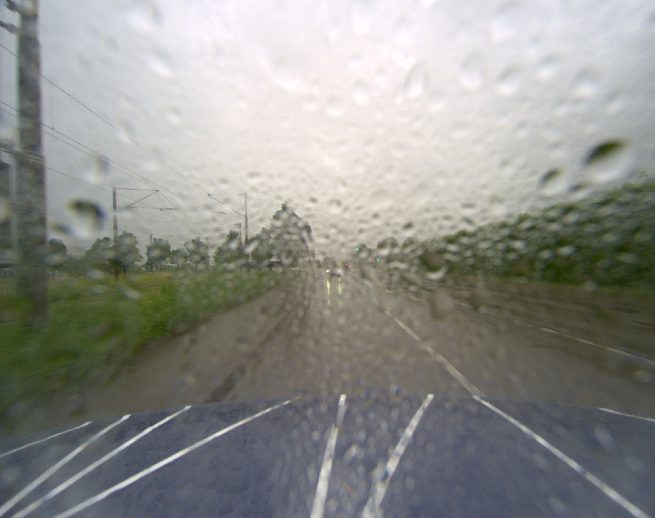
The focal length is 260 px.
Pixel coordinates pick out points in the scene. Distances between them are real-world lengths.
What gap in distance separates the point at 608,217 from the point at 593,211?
2.09ft

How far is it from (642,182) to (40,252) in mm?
16578

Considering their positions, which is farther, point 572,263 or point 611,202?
point 572,263

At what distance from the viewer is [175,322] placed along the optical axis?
225 inches

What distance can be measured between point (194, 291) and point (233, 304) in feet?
6.46

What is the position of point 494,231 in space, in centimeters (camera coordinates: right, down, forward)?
(1140, -184, 1699)

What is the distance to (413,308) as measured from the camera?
8775mm

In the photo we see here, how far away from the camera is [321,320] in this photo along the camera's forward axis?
768 centimetres

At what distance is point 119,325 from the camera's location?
5.40m

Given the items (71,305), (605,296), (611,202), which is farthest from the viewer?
(611,202)

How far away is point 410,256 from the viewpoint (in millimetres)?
35121

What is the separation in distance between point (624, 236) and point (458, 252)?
13146 millimetres

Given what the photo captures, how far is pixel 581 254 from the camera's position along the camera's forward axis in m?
10.5

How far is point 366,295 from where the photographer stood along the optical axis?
12.6 metres

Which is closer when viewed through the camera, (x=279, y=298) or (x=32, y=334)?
(x=32, y=334)

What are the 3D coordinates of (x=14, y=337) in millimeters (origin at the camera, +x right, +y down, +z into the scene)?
(-4949, 1247, 4427)

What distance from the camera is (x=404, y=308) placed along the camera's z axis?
8767 mm

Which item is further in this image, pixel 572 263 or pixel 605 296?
pixel 572 263

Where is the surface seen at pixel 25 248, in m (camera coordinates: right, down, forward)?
(-4.98, -0.17, 4.64)

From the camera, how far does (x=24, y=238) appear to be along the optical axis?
4626 mm

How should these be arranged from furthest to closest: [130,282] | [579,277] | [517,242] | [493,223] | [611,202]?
[130,282]
[493,223]
[517,242]
[579,277]
[611,202]

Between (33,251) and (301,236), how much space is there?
1931cm

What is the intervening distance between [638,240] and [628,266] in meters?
0.99
